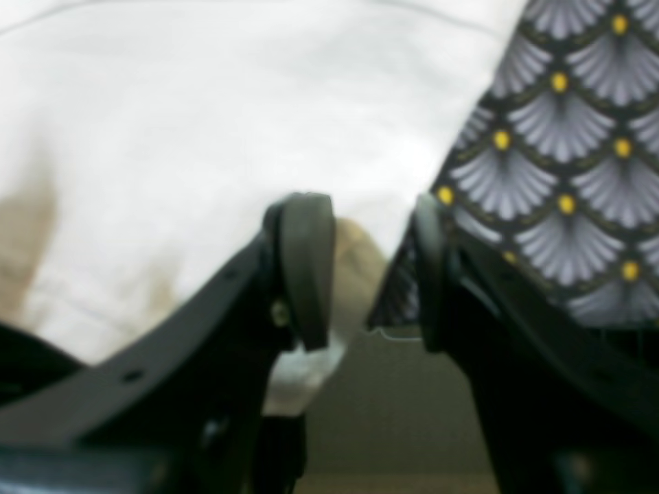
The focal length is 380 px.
the camera and point (368, 475) more than 0.57m apart?

yes

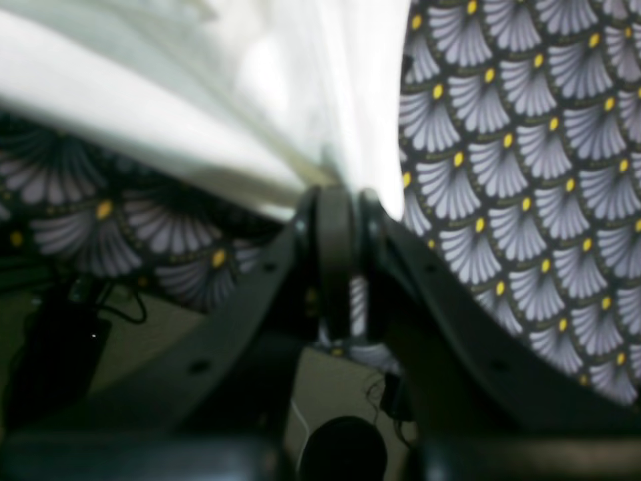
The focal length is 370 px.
the camera and point (609, 179) more than 0.07m apart?

yes

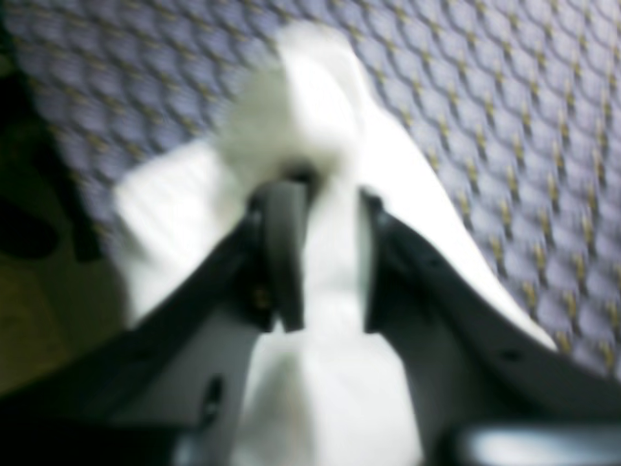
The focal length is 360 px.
the camera and point (371, 441) more than 0.09m apart?

yes

